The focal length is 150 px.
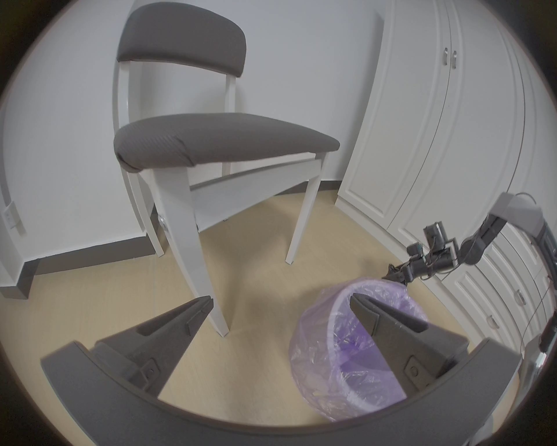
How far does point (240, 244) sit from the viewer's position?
0.594 m

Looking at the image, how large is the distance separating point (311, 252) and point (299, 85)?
2.731 ft

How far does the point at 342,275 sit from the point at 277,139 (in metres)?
0.572

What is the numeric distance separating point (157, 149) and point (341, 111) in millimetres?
1122

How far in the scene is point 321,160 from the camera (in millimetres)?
331

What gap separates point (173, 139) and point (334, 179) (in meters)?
1.297

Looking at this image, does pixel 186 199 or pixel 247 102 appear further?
pixel 247 102

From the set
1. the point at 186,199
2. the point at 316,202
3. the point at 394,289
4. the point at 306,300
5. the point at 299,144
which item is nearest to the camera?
the point at 186,199

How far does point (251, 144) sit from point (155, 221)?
2.179 feet

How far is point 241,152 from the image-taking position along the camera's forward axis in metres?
0.094

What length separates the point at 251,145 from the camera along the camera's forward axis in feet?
0.323

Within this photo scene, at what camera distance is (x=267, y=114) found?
0.639m

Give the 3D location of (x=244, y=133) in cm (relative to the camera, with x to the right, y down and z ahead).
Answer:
(-2.3, -6.4, 9.4)

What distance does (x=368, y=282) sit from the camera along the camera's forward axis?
0.248 meters

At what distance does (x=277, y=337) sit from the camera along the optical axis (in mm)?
347

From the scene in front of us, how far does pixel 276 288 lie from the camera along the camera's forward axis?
0.469 meters

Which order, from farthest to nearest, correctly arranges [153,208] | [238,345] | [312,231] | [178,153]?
[312,231] → [153,208] → [238,345] → [178,153]

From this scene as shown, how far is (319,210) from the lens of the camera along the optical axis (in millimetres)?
932

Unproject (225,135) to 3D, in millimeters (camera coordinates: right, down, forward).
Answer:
(-33, -55, 82)

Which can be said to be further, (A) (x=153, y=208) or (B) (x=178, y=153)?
(A) (x=153, y=208)

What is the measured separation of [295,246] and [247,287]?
0.672ft

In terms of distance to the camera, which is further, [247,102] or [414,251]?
[247,102]

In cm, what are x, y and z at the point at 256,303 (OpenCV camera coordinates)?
(-6.6, 23.7, 41.6)
